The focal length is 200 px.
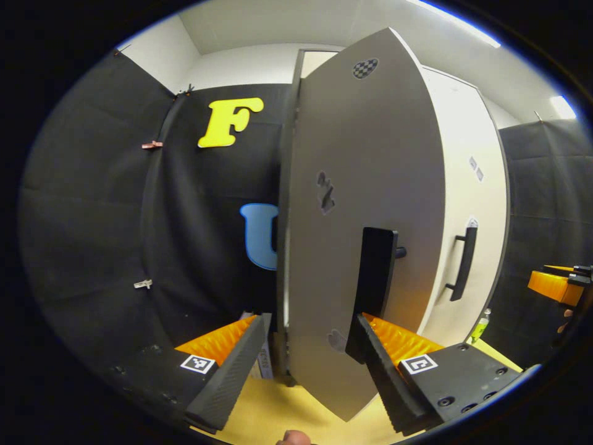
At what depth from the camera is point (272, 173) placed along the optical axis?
842 mm

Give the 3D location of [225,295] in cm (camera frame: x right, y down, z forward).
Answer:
(-35.0, 39.7, 85.2)

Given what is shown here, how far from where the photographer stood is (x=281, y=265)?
1.179 ft

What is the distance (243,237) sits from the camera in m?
0.853

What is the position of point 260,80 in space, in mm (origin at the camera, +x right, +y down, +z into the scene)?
(-219, -902, 818)

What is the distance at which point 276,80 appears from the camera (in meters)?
0.824

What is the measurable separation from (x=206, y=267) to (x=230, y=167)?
52.8 centimetres

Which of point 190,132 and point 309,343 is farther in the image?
point 190,132

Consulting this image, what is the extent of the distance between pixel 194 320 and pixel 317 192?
0.995 meters

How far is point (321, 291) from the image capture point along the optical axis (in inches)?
10.47

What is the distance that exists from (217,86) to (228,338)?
1241mm

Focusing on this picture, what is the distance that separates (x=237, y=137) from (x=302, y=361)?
0.972 metres

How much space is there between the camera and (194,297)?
818mm

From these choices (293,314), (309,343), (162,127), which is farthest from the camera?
(162,127)

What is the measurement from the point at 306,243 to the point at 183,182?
76.3 centimetres

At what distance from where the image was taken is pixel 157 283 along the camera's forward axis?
0.723 metres

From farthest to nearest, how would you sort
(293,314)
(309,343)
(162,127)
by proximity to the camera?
(162,127) → (293,314) → (309,343)

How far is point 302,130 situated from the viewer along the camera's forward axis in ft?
1.048

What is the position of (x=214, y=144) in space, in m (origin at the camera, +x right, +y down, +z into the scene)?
(-0.389, -0.410, 0.805)

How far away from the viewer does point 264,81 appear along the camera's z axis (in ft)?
2.690

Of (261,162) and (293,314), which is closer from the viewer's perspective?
(293,314)

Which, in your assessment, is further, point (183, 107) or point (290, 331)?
point (183, 107)

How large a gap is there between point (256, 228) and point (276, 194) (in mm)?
192
